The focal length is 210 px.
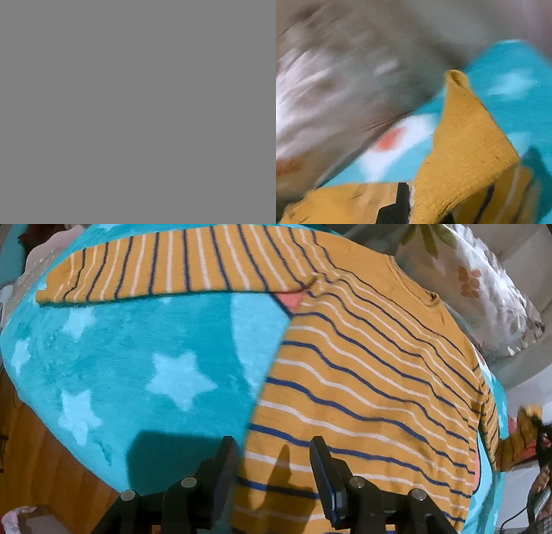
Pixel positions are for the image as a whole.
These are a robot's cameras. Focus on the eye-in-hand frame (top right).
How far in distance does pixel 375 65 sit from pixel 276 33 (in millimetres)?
182

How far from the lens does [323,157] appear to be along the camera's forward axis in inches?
14.52

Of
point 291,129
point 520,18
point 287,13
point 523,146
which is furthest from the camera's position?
point 520,18

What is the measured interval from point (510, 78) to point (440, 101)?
122mm

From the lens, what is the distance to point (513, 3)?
0.35 meters

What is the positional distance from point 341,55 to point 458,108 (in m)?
0.21

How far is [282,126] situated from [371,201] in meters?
0.20

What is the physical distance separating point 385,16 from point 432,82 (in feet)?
0.47

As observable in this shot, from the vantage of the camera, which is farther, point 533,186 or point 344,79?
point 344,79

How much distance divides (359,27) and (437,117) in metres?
0.18

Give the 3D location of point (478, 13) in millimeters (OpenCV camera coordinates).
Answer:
(112, -174, 324)

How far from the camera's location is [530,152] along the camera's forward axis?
20.9 cm

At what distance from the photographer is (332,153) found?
0.37 meters

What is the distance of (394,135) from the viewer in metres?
0.36

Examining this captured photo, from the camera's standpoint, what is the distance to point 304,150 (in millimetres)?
343

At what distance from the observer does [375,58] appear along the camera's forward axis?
30.7 cm

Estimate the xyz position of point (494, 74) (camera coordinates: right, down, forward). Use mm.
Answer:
(126, -61, 308)

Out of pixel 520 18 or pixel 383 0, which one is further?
pixel 520 18

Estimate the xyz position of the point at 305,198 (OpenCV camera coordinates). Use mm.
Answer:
(-267, 205, 430)

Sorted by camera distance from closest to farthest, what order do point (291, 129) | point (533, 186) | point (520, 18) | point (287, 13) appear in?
point (533, 186), point (287, 13), point (291, 129), point (520, 18)

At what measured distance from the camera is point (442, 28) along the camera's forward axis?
32.0 cm

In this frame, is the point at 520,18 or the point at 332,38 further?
the point at 520,18

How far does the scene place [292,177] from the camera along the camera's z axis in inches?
14.86
